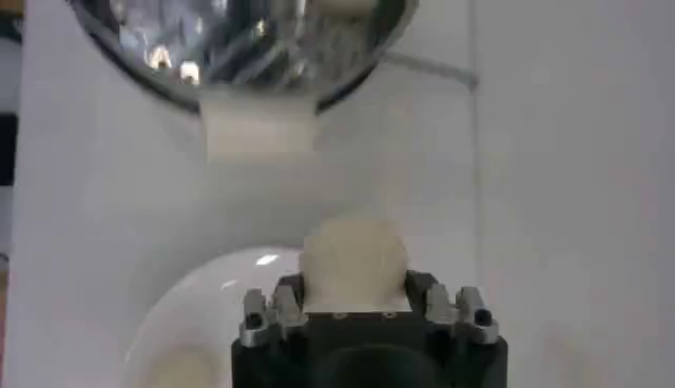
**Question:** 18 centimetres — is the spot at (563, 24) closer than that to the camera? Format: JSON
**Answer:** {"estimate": false}

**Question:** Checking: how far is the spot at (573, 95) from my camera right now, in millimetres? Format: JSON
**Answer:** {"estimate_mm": 384}

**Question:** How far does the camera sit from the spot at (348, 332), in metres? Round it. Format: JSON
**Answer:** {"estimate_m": 0.12}

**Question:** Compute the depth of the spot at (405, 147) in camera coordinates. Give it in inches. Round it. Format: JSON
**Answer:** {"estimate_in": 20}

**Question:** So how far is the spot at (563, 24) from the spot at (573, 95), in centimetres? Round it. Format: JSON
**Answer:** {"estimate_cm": 9}

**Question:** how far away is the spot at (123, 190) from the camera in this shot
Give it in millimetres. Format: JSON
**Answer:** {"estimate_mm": 404}

